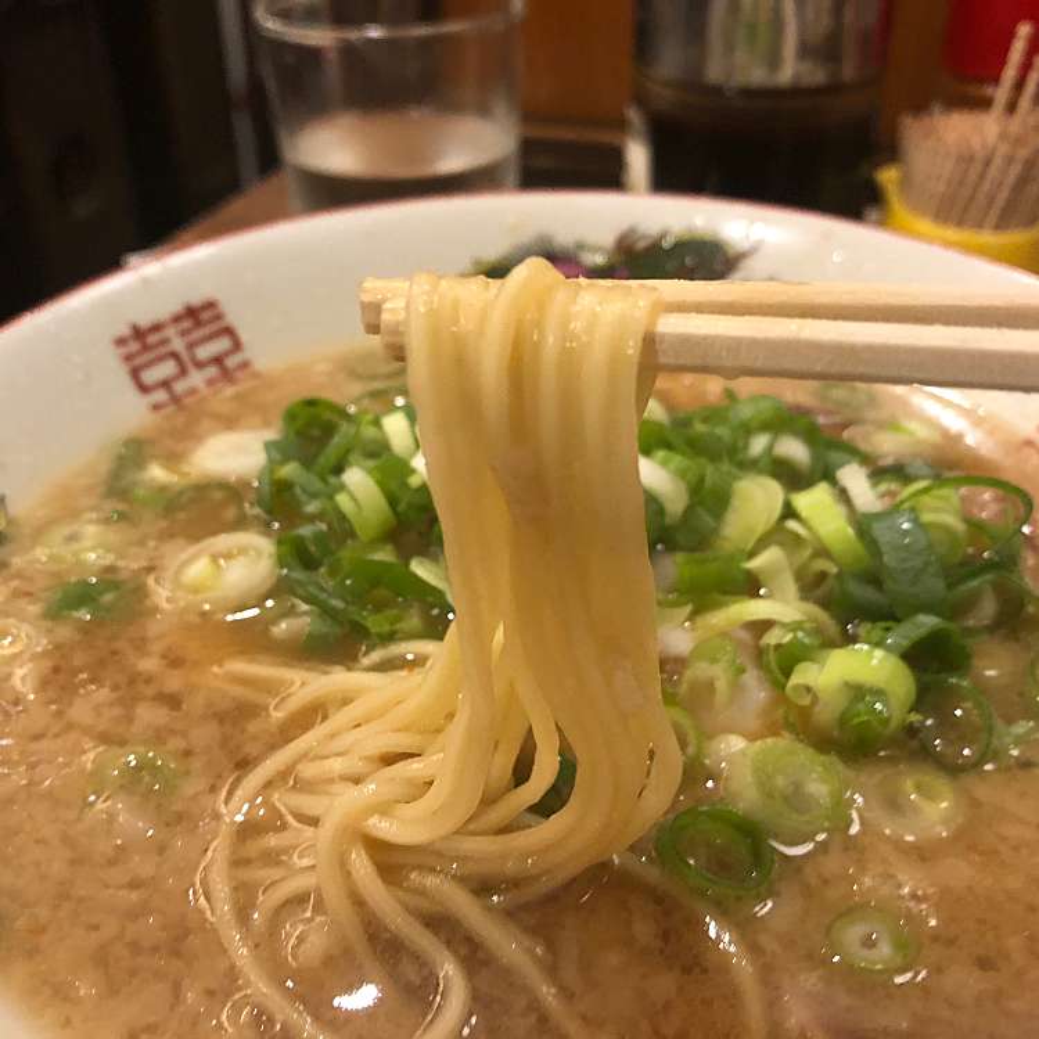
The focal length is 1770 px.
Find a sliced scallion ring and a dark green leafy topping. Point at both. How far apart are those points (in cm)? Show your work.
Sliced scallion ring: pixel (787, 788), depth ≈ 25.0 cm
Dark green leafy topping: pixel (626, 256), depth ≈ 36.1 cm
Offset across the image ≈ 9.3 cm
Depth offset = 36.1 - 25.0 = 11.1 cm
Distance = sqrt(offset across the image^2 + depth offset^2) = sqrt(9.3^2 + 11.1^2) = 14.5 cm
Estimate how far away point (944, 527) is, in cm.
28.1
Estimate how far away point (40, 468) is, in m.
0.31
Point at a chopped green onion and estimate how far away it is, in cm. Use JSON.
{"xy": [762, 614], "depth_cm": 27.0}
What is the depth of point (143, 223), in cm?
46.4
